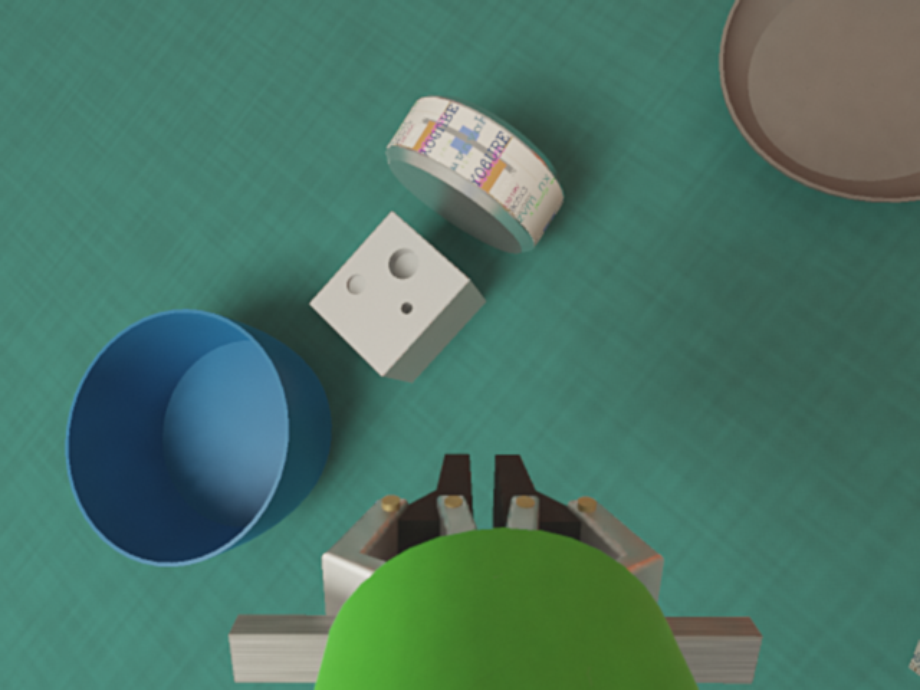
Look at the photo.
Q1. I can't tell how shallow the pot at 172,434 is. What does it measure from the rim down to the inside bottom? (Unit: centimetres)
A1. 5.9 centimeters

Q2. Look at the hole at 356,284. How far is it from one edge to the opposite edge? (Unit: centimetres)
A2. 1.0 centimeters

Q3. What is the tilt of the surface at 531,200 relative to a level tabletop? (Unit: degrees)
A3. 59 degrees

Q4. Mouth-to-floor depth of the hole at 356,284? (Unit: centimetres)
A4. 0.3 centimeters

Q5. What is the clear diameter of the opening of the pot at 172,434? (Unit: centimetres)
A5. 11.9 centimeters

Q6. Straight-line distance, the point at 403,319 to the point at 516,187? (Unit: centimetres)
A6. 8.0 centimeters

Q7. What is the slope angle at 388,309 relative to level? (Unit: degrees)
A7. 0 degrees

